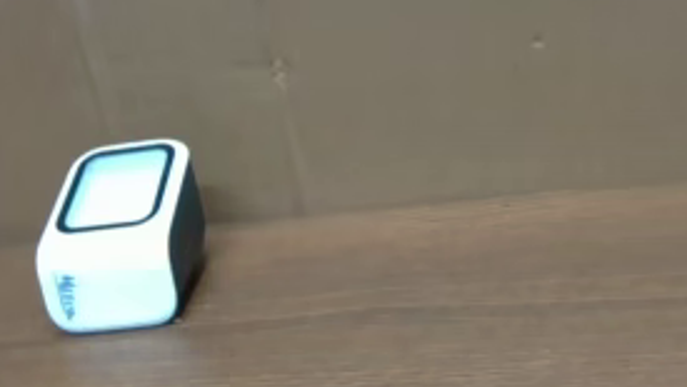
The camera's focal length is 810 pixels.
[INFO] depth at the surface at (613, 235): 0.538 m
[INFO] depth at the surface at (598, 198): 0.596 m
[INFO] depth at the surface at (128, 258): 0.512 m
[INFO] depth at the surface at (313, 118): 0.628 m
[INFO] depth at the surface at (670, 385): 0.385 m
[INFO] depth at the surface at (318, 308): 0.517 m
